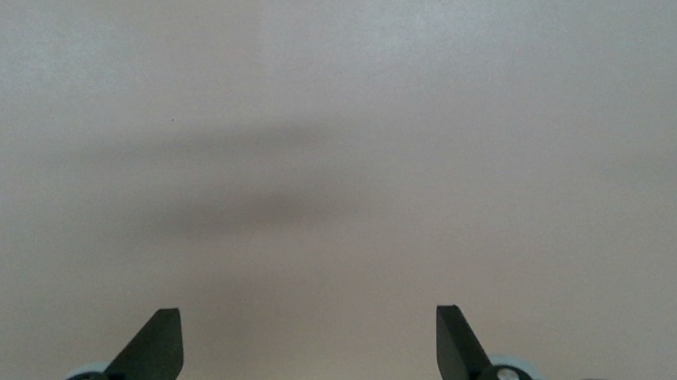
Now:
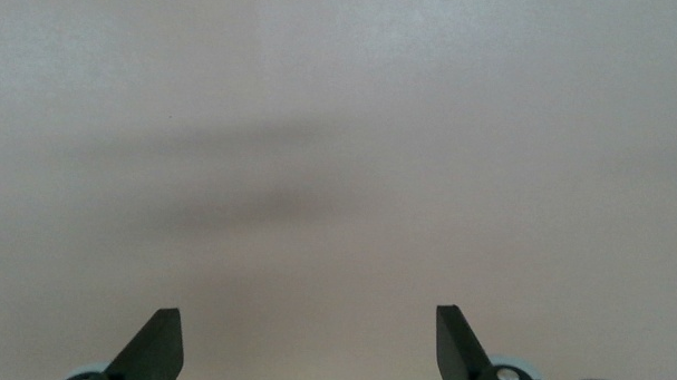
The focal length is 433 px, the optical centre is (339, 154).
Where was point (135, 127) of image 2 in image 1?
[138, 130]
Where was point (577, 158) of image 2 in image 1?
[576, 161]
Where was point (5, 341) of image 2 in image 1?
[7, 343]
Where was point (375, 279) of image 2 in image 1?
[376, 280]
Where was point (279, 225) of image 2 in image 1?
[281, 227]
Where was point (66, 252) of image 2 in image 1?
[69, 254]
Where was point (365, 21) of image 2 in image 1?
[366, 25]
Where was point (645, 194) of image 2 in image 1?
[643, 196]
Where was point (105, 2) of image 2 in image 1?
[108, 6]
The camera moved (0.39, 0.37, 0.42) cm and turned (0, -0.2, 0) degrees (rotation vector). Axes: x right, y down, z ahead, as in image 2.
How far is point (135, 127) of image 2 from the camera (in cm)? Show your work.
Same point in image 1: (138, 130)
Lens distortion: small
Corrected for the turn = (138, 130) rotated by (0, 0.2, 0) degrees = (140, 130)
Disparity in x = 140 - 135 = 5 px, too small to triangulate
Estimated depth ≈ 57.1 cm
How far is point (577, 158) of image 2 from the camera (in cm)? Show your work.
Same point in image 1: (576, 161)
Lens distortion: small
Corrected for the turn = (576, 161) rotated by (0, 0.2, 0) degrees = (578, 161)
Disparity in y = 161 - 158 = 3 px, too small to triangulate
Estimated depth ≈ 56.7 cm
